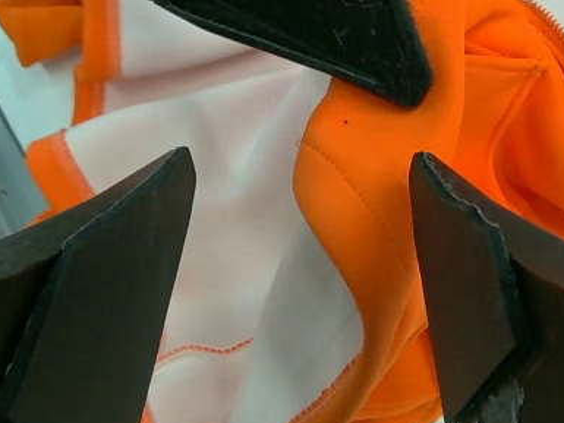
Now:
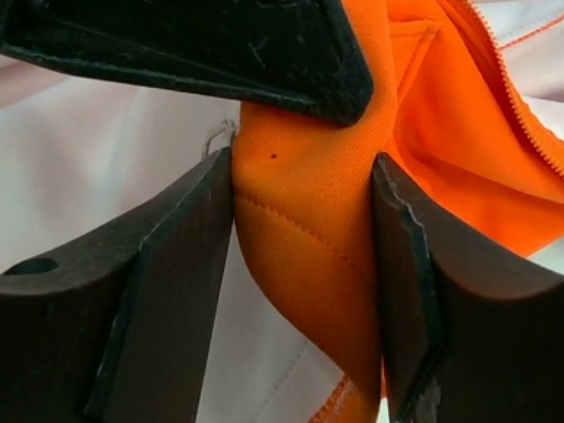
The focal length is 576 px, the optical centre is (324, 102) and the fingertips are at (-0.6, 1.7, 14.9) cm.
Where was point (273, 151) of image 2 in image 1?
[346, 118]
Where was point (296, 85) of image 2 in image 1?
[367, 68]
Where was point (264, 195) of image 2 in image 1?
[330, 151]
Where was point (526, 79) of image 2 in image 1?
out of view
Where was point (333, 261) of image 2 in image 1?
[377, 228]
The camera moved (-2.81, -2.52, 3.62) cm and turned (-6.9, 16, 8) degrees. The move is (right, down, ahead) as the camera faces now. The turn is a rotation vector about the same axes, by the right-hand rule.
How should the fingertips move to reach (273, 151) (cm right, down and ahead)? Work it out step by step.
Match in image 1: (346, 118)
Lens distortion: small
With the camera's turn undone = (346, 118) rotated by (6.9, -16, -8) degrees = (180, 56)
Shift in y = 56 - 151 = -95 px
Pixels from centre = 56 - 102 = -46 px
Depth = (focal length × move down - pixels from centre × move ahead) / shift = (576 × (-2.52) - (-46) × 3.62) / (-95) = (-1451.52 - (-166.52)) / (-95) = -1285 / (-95) = 13.5 cm
Right of the camera = (x - centre x) × depth / focal length = (273 - 324) × 13.5 / 576 = -1.2 cm
Down from the camera = (y - centre y) × depth / focal length = (151 - 102) × 13.5 / 576 = 1.1 cm
Offset = (right, down, depth) - fingertips = (-1.2, 1.1, 13.5) - (-0.6, 1.7, 14.9) = (-0.6, -0.6, -1.4) cm
Would the fingertips close on that exact spot? maybe
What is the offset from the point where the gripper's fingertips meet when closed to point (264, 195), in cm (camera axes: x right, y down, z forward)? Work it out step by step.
Match in image 1: (330, 151)
Lens distortion: small
With the camera's turn undone = (330, 151) rotated by (6.9, -16, -8) degrees = (168, 92)
Shift in y = 92 - 195 = -103 px
Pixels from centre = 92 - 102 = -10 px
Depth = (focal length × move down - pixels from centre × move ahead) / shift = (576 × (-2.52) - (-10) × 3.62) / (-103) = (-1451.52 - (-36.2)) / (-103) = -1415.32 / (-103) = 13.7 cm
Right of the camera = (x - centre x) × depth / focal length = (264 - 324) × 13.7 / 576 = -1.4 cm
Down from the camera = (y - centre y) × depth / focal length = (195 - 102) × 13.7 / 576 = 2.2 cm
Offset = (right, down, depth) - fingertips = (-1.4, 2.2, 13.7) - (-0.6, 1.7, 14.9) = (-0.8, 0.5, -1.2) cm
Would the fingertips close on that exact spot? yes
